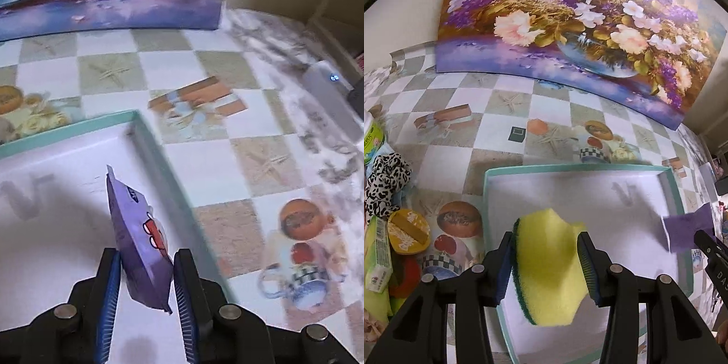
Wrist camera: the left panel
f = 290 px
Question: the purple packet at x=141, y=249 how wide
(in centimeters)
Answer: 2.1

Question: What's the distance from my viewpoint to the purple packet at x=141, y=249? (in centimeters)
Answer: 11.3

